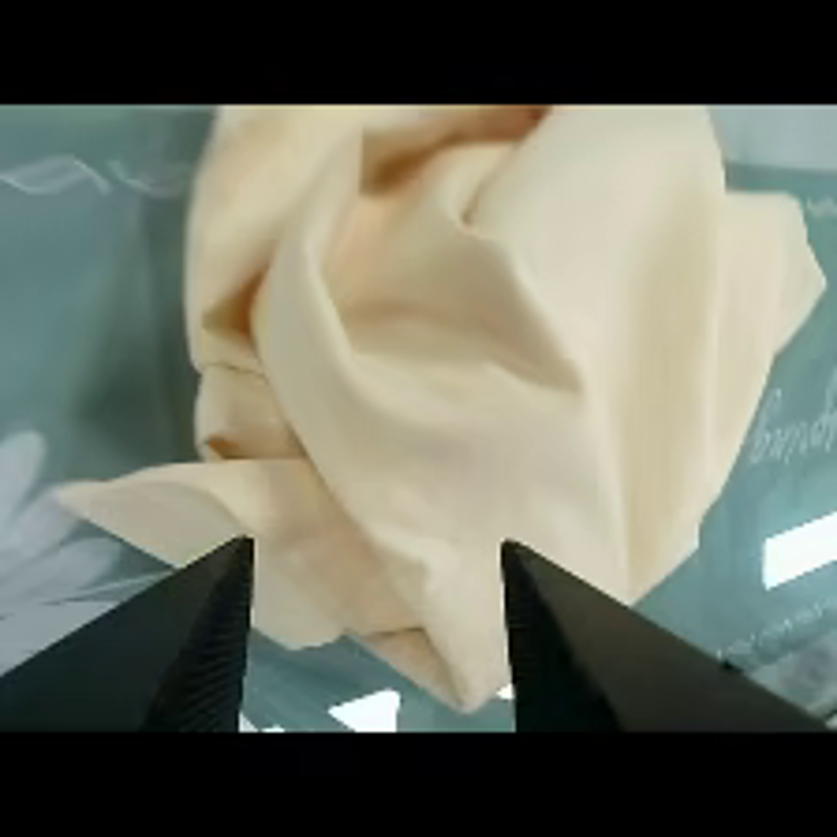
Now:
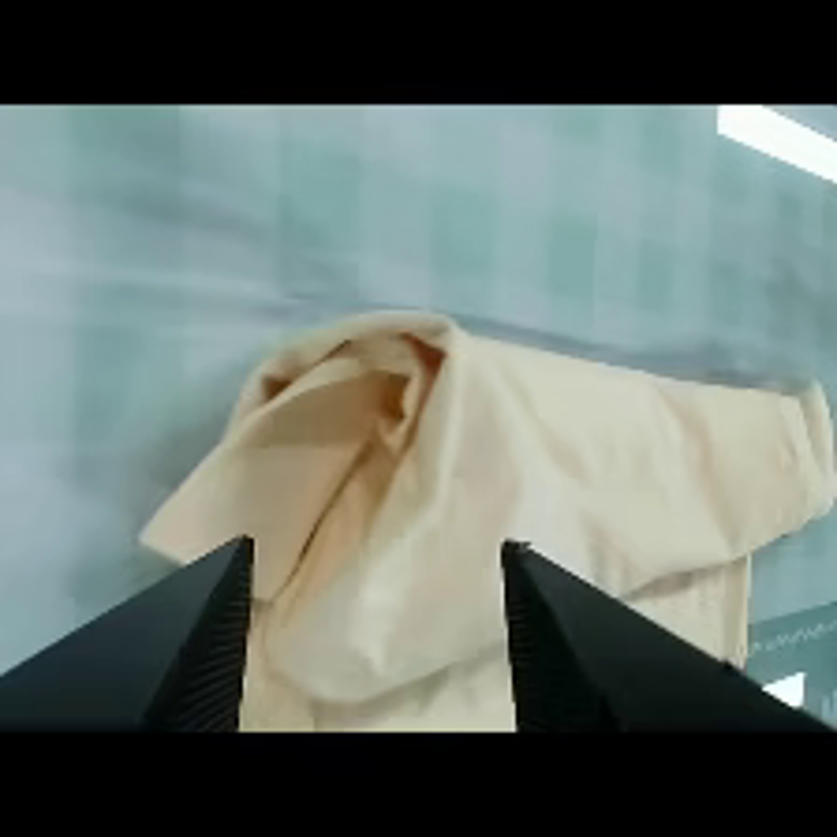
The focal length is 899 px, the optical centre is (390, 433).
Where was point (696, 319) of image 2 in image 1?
out of view
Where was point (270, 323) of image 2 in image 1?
out of view
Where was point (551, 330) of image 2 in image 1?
out of view
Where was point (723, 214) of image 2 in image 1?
out of view
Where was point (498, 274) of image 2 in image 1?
out of view
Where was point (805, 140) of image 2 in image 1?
out of view
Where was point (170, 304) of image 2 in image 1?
out of view
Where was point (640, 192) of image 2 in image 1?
out of view
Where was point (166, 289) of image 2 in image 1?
out of view
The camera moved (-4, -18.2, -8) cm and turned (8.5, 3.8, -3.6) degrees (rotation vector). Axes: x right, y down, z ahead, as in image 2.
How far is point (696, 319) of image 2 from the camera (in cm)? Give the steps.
Same point in image 1: out of view, so can't triangulate
Estimated depth ≈ 52.8 cm
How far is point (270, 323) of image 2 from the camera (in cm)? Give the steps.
Same point in image 1: out of view, so can't triangulate
Estimated depth ≈ 33.2 cm
